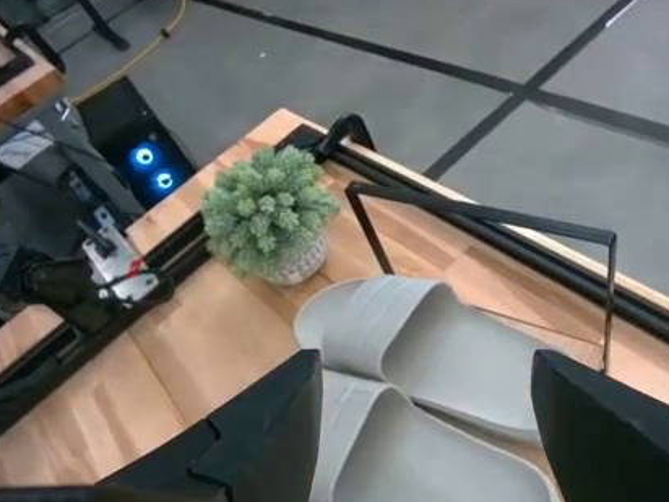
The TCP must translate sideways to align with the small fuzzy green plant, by 132 mm to the left.
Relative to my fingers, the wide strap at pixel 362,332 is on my left.
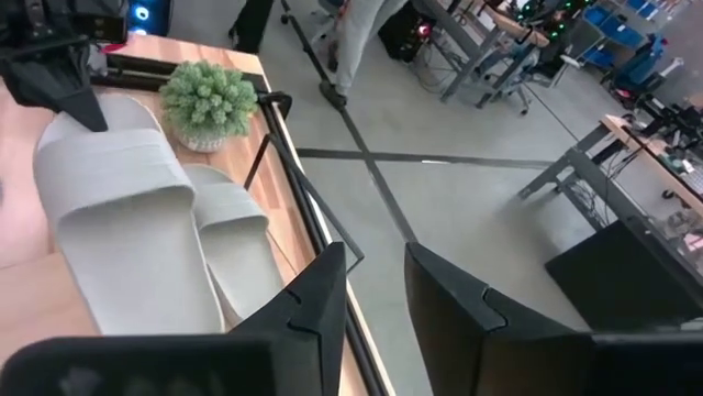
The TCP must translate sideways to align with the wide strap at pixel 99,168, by 198 mm to the left.
